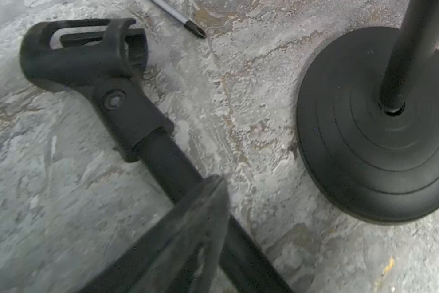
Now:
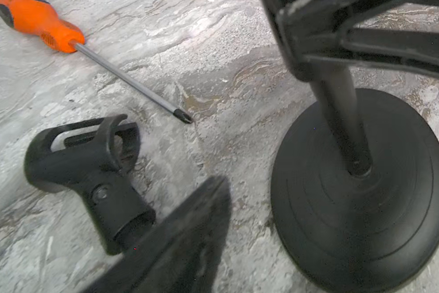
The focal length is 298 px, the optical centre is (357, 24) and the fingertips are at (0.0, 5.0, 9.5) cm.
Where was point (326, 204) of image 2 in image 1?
[356, 137]
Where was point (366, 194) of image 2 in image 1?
[397, 132]
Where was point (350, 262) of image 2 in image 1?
[376, 193]
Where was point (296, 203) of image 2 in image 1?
[325, 132]
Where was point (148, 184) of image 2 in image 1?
[160, 95]
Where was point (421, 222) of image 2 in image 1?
out of view
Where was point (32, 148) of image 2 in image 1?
[28, 42]
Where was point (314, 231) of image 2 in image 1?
[341, 160]
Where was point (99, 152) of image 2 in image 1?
[109, 56]
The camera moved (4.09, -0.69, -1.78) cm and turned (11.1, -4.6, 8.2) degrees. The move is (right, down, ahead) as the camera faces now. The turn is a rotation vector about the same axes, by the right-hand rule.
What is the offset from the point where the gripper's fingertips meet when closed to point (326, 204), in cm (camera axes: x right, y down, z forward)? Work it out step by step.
Match in image 1: (356, 137)
Lens distortion: small
With the camera's turn undone = (356, 137) rotated by (-11.1, 4.6, -8.2) degrees = (403, 207)
Parallax in x = 403 - 326 = 77 px
Pixels from centre = 403 - 357 = 46 px
Depth = (focal length * move right - pixels from centre * move ahead) / parallax = (298 * 4.09 - 46 * (-1.78)) / 77 = (1218.82 - (-81.88)) / 77 = 1300.7 / 77 = 16.9 cm
Right of the camera ≈ -1.7 cm
Down from the camera ≈ 9.6 cm
From the fingertips = (right, down, depth) - fingertips = (-1.7, 9.6, 16.9) - (0.0, 5.0, 9.5) = (-1.7, 4.6, 7.4) cm
Would closing now pinch that exact spot? no
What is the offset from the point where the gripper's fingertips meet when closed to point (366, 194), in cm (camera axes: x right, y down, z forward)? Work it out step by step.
Match in image 1: (397, 132)
Lens distortion: small
With the camera's turn undone = (397, 132) rotated by (-11.1, 4.6, -8.2) degrees = (448, 196)
Parallax in x = 448 - 366 = 82 px
Pixels from centre = 448 - 357 = 91 px
Depth = (focal length * move right - pixels from centre * move ahead) / parallax = (298 * 4.09 - 91 * (-1.78)) / 82 = (1218.82 - (-161.98)) / 82 = 1380.8 / 82 = 16.8 cm
Right of the camera ≈ 0.5 cm
Down from the camera ≈ 9.0 cm
From the fingertips = (right, down, depth) - fingertips = (0.5, 9.0, 16.8) - (0.0, 5.0, 9.5) = (0.5, 4.0, 7.3) cm
Would closing now pinch that exact spot? no
